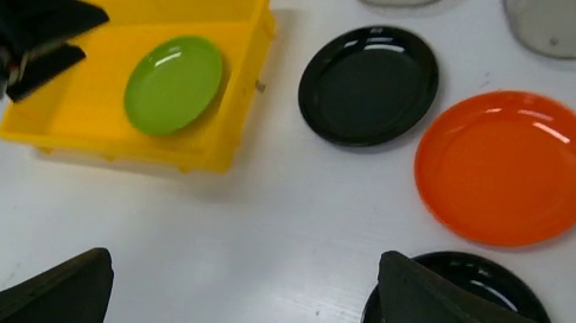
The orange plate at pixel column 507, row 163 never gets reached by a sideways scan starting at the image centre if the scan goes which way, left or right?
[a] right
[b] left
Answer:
b
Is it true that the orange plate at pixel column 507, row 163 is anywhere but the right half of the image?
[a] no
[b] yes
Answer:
a
